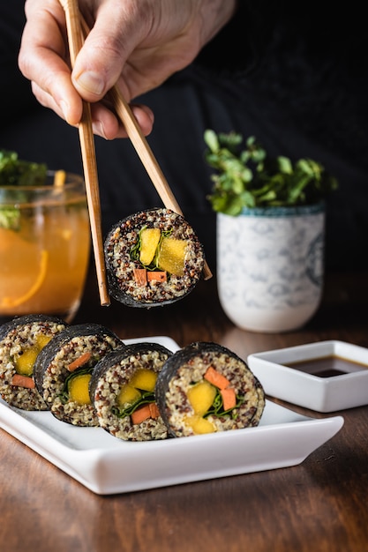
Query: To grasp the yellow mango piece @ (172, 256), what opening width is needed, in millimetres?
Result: 17mm.
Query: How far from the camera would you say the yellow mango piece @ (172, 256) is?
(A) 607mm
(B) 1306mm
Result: (A) 607mm
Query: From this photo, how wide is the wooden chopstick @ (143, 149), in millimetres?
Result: 7mm.
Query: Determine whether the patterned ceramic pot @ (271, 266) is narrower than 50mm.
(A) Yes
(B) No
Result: (B) No
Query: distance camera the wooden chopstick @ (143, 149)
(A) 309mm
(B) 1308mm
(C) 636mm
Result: (C) 636mm
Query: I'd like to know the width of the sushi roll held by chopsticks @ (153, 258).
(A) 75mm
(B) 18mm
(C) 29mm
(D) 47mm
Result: (D) 47mm
